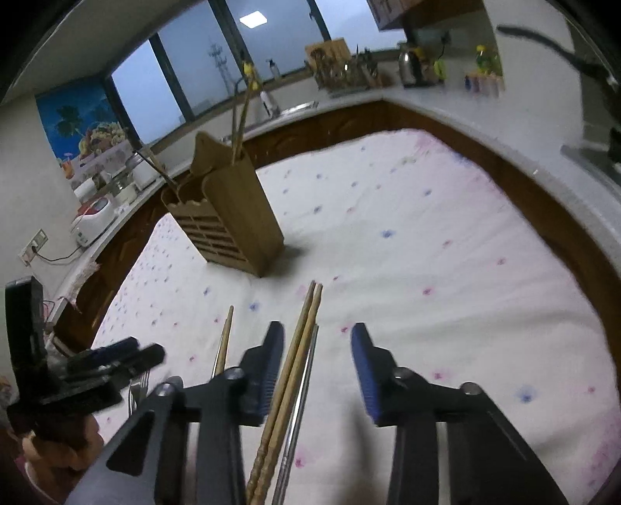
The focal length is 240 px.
Q1. What's the z-distance of the utensil holder seen at <229, 218> from the camera? In inches, please.
A1. The depth is 9.6 in.

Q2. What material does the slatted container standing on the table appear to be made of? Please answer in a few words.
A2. Light brown wood

Q3. Pixel <411, 365> closer than 3 in to the lens?
A3. No.

Q4. Compute the norm of the vector from pixel <209, 128> to the single wooden chopstick seen at <225, 342>. In inches, please.
A4. They're about 75.6 in apart.

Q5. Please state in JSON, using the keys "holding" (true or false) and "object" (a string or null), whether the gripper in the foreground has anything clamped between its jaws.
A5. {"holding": false, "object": null}

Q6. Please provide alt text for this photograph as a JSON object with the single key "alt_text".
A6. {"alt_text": "A black gripper with open jaws above a kitchen table covered by a white cloth with coloured spots, with chopsticks and a wooden utensil holder on the table and a counter beneath windows behind."}

